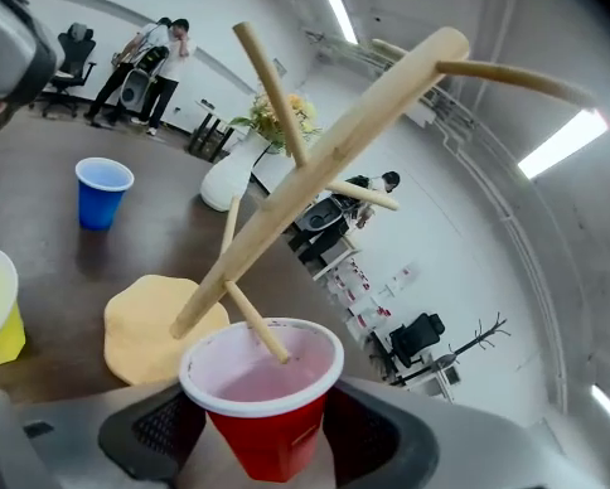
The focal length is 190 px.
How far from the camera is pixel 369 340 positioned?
2709 mm

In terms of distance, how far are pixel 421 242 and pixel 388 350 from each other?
1.748 meters

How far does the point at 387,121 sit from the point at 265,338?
122 millimetres

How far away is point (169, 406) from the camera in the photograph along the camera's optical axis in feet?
0.148

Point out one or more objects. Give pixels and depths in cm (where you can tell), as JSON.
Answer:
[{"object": "mug tree", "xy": [333, 153], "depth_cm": 9.2}, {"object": "red cup", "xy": [267, 407]}]

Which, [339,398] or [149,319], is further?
[149,319]

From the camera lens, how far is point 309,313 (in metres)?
0.425

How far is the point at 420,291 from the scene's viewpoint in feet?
8.908

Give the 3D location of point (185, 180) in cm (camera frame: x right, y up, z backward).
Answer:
(-28.9, 17.3, -42.1)

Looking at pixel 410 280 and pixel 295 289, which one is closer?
pixel 295 289

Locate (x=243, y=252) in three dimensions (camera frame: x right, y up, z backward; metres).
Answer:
(-0.037, -0.004, -0.113)

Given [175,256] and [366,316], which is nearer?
[175,256]

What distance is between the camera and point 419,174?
284.6 centimetres

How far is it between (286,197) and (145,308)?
182 millimetres

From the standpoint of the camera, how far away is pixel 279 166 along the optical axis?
12.107ft

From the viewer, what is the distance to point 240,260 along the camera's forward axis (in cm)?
11.5

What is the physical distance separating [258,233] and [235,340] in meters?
0.061

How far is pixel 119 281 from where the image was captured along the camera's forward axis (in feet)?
0.483
